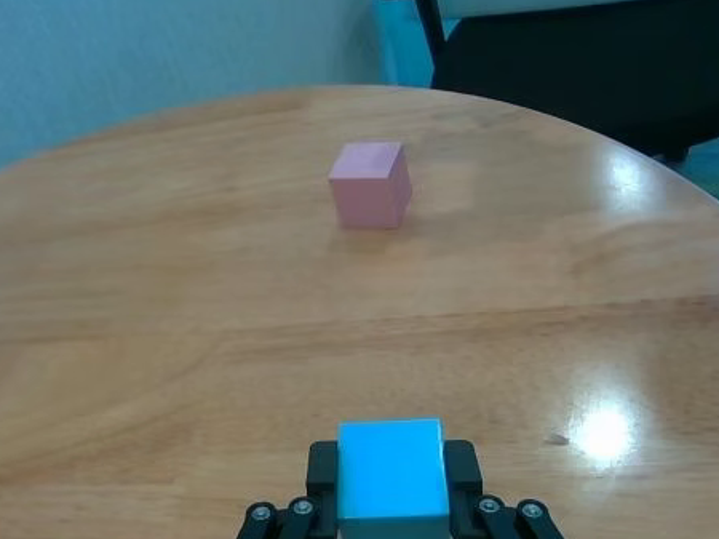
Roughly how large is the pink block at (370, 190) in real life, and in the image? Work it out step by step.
Actual size ≈ 4.1 cm
Edge pixels: (370, 143), (370, 227)
Size in the image = 227 - 143 = 84 px
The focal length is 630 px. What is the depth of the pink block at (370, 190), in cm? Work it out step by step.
Depth = focal length * actual size / size in the image = 630 * 4.1 / 84 = 30.8 cm
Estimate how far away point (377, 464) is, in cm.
17.2
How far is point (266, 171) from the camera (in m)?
0.37
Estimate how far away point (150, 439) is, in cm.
24.8
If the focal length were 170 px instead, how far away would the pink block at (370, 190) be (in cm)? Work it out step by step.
Depth = focal length * actual size / size in the image = 170 * 4.1 / 84 = 8.3 cm
